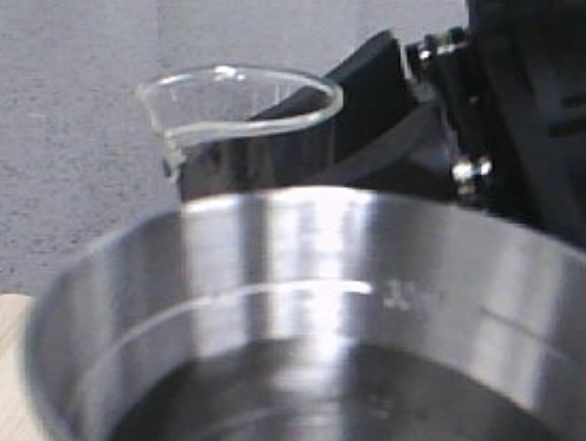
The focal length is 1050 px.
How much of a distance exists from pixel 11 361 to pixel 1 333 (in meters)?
0.015

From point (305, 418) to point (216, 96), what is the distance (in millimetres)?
167

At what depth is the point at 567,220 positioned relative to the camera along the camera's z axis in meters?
0.205

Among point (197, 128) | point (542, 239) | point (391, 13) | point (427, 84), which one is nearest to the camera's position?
point (542, 239)

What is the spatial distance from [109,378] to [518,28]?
0.174 meters

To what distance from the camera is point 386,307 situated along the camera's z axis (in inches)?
3.66

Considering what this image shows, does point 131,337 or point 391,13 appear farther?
point 391,13

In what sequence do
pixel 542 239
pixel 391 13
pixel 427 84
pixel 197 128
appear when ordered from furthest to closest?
pixel 391 13 → pixel 427 84 → pixel 197 128 → pixel 542 239

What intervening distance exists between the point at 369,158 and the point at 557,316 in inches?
5.62

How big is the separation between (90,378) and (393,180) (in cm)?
14.4

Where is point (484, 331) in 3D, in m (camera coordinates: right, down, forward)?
(0.017, 0.010, 0.090)

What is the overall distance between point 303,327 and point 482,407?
17mm

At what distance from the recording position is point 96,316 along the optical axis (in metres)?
0.083

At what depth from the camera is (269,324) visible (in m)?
0.093

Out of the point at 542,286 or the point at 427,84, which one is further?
the point at 427,84

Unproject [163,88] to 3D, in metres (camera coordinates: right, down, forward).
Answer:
(-0.031, -0.031, 0.251)

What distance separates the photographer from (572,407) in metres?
0.086

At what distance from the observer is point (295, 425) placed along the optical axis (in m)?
0.095

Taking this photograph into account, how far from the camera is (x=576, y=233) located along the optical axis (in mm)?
203

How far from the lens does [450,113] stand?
25.3 centimetres

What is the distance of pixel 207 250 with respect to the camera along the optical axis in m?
0.089

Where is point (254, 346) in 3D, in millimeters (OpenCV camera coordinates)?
(-3, 11, 93)

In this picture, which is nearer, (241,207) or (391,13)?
(241,207)
